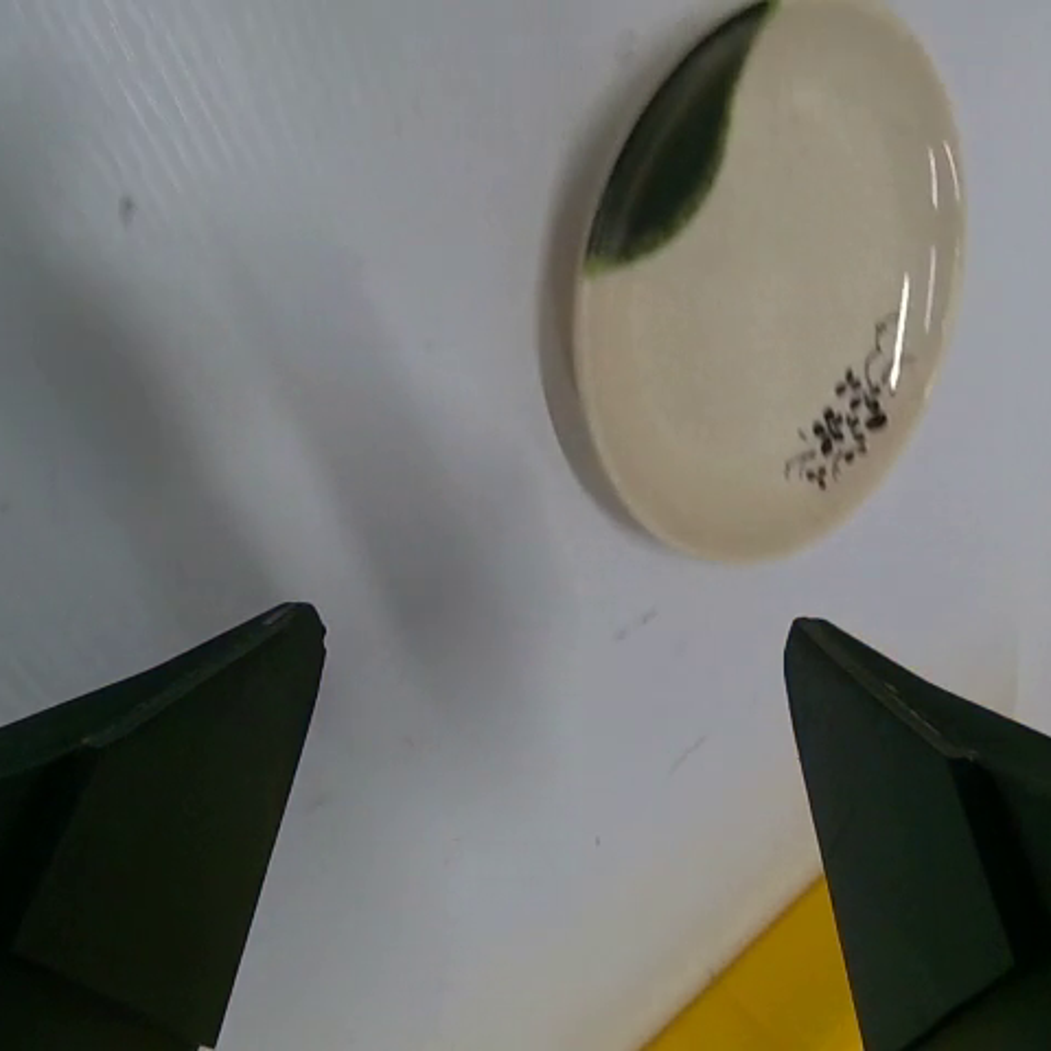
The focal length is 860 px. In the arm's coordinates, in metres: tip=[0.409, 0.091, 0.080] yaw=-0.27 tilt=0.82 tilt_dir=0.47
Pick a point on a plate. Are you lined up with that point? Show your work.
Plate: pixel (769, 283)
Going straight down, the gripper lands at: (373, 520)
Gap right in the image ≈ 0.127 m
Gap up in the image ≈ 0.048 m
Image right, in the arm's axes = (cos(yaw), sin(yaw)) = (cos(-0.27), sin(-0.27)) = (0.964, -0.267)
Image up, in the arm's axes = (-sin(yaw), cos(yaw)) = (0.267, 0.964)
Move = gap right × image right + gap up × image up = 0.127 × (0.964, -0.267) + 0.048 × (0.267, 0.964) = (0.135, 0.012) m
New position = tip + move = (0.409, 0.091) + (0.135, 0.012) = (0.544, 0.103) m
Length of the move = √(0.135² + 0.012²) = 0.136 m
Lined up (within 0.02 m)? 0.136 ≥ 0.02, so no
